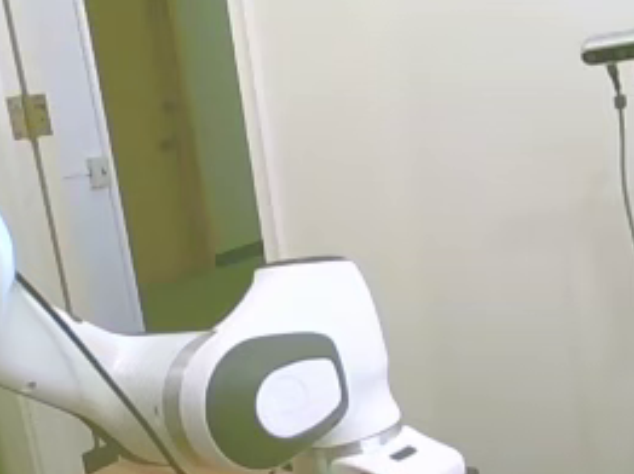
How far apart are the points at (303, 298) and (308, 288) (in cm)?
0.8
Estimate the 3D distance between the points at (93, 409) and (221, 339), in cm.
11.7
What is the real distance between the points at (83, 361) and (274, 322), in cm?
13.4
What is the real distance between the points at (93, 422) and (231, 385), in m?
0.137
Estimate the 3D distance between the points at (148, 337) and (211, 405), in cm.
11.7
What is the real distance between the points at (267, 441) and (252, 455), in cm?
1.4
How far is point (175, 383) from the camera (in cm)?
61.2
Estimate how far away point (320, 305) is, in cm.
64.7
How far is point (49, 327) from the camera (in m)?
0.622
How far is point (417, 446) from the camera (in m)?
0.678
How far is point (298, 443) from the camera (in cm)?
60.8
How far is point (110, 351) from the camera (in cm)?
66.2
